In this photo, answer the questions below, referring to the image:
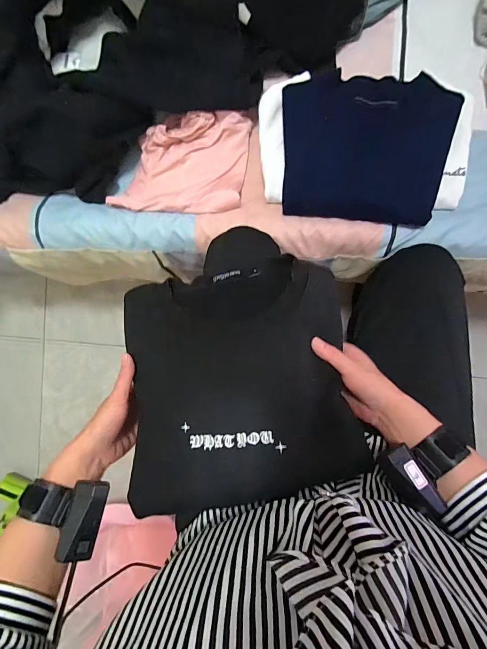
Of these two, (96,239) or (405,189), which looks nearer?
(405,189)

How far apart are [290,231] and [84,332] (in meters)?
0.808

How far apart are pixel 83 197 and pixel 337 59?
0.507 meters

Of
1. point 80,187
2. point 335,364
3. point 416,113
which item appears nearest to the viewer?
point 335,364

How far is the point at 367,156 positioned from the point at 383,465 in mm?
428

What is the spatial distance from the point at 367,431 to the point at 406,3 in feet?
2.285

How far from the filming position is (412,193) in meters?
0.478

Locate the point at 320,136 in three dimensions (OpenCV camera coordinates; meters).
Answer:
(0.119, -0.291, 0.494)

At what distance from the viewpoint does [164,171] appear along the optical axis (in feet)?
1.830

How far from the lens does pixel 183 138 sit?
0.557 meters

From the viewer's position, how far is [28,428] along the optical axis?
1009 millimetres

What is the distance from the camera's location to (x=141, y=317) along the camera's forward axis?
402mm

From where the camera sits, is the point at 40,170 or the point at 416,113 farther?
the point at 40,170

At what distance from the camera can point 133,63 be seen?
0.517m

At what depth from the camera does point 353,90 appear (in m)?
0.485

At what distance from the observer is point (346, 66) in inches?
21.50

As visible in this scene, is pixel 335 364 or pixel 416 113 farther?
pixel 416 113

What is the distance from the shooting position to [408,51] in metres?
0.544

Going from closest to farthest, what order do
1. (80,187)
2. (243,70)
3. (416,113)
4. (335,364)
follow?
(335,364)
(416,113)
(243,70)
(80,187)

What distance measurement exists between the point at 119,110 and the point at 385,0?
0.478 metres

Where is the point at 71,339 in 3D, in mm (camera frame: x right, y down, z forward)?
(-557, 49, 1032)

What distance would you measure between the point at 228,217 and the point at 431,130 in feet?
1.063

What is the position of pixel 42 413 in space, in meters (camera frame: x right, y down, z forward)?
(-0.635, 0.281, 1.009)
